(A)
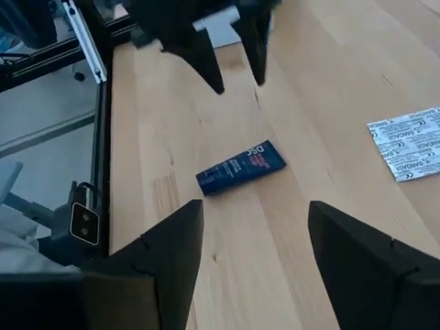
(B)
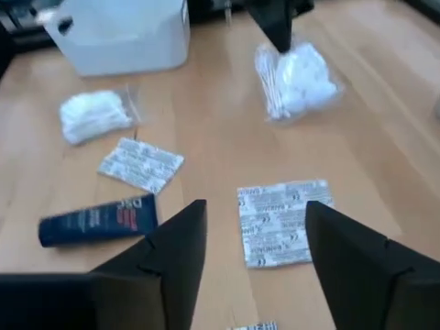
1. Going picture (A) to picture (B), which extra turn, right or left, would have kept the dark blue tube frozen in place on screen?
left
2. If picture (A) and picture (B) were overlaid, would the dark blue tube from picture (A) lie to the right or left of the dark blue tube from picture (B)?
right
